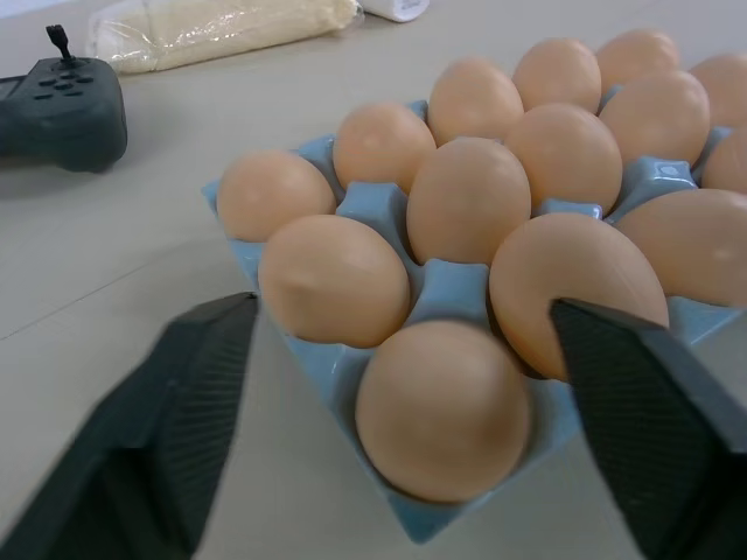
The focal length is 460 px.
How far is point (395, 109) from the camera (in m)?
0.16
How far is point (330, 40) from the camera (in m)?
0.34
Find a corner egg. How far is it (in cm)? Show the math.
Position in the image: (444, 407)
Opposite edges: (390, 339), (496, 484)
Apparent span = √((496 − 390)² + (484 − 339)²) = 180 px
Physical span ≈ 3.6 cm
Depth = focal length × physical span ÷ apparent span = 460 × 3.6 ÷ 180 = 9.2 cm
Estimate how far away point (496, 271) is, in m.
0.12
